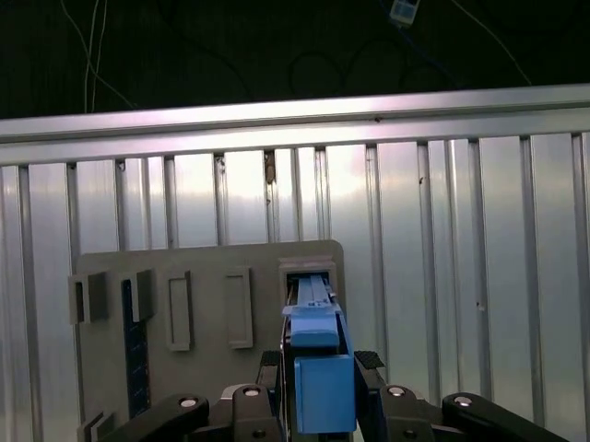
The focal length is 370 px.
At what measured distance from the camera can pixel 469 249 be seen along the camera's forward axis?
0.284m

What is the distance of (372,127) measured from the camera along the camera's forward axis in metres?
0.286

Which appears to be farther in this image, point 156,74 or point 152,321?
point 156,74

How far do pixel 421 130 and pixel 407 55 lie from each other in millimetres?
966

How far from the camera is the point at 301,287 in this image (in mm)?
218

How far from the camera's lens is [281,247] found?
279 mm

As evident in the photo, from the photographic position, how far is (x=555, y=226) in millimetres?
282

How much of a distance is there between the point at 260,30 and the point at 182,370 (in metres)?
1.101

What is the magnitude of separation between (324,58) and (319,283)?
104.9 centimetres

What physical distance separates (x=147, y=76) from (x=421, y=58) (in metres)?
0.847

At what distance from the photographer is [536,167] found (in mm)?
283

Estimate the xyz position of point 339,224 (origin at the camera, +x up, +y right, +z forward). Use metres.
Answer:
(0.002, 0.036, 0.286)

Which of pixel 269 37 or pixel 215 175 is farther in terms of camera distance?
pixel 269 37

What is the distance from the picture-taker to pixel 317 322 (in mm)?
128

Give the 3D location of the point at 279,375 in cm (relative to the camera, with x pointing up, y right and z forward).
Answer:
(-5.8, -0.5, 14.3)

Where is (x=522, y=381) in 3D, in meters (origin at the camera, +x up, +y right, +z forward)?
(-0.121, 0.178, 0.282)

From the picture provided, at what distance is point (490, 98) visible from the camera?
28.1 centimetres

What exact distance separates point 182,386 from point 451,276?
22.5cm

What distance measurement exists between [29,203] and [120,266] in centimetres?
9.6

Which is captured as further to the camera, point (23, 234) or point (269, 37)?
point (269, 37)

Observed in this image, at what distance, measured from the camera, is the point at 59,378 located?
0.952ft
